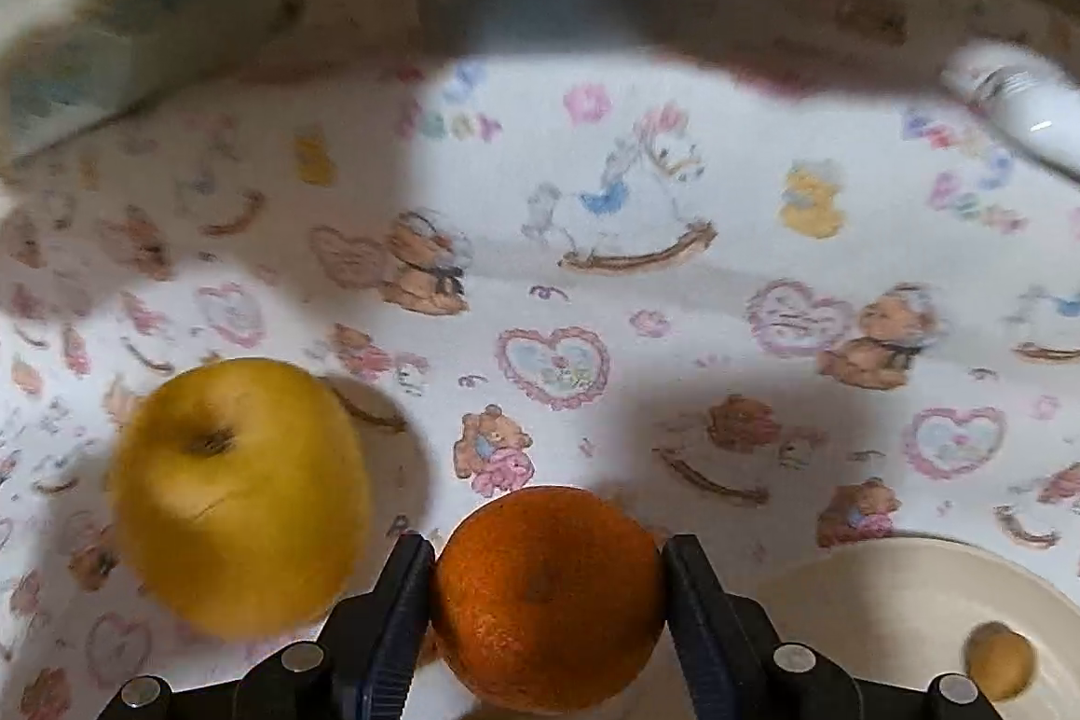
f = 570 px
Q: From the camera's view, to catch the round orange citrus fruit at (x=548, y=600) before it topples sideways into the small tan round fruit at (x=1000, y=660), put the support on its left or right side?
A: Right.
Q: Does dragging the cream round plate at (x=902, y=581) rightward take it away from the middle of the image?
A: Yes.
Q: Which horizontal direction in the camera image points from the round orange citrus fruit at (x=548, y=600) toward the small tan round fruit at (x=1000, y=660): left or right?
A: Right.
